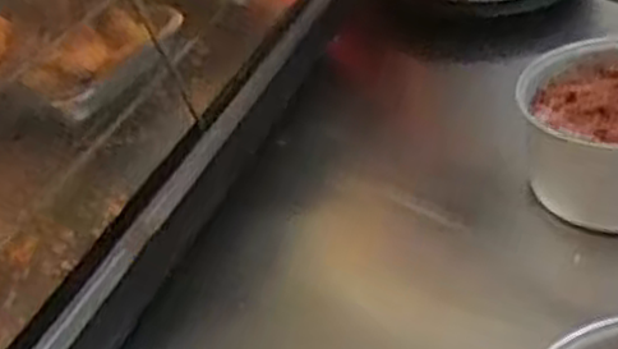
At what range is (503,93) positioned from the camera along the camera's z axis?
152.2 cm

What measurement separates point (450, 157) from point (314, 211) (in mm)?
257

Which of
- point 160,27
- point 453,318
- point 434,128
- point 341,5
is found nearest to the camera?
point 160,27

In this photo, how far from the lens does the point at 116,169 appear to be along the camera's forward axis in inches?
38.22

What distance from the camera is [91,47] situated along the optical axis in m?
1.07

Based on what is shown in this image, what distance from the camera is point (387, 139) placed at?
159.0 centimetres

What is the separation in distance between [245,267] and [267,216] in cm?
9.3

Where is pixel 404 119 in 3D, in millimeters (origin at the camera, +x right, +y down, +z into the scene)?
(163, -94, 1568)

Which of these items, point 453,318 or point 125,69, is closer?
point 125,69

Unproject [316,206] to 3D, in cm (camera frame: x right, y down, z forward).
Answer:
(1.3, 5.5, 160.2)

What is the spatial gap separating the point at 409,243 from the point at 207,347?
16.89 inches

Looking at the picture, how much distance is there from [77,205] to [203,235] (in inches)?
23.52

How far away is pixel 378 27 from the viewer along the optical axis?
1.46 meters

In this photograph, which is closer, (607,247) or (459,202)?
(607,247)

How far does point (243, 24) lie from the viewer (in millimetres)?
1155

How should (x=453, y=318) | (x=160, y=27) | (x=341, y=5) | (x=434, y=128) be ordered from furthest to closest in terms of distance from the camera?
(x=453, y=318) → (x=434, y=128) → (x=341, y=5) → (x=160, y=27)

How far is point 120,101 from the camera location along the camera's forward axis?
39.23 inches

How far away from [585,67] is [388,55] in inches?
18.92

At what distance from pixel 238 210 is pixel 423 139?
0.34 meters

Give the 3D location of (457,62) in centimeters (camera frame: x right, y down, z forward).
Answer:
(24.4, -18.5, 149.5)

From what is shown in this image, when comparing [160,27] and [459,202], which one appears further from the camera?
[459,202]

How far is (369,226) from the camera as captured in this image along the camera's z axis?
1666mm

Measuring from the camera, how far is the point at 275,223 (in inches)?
62.08
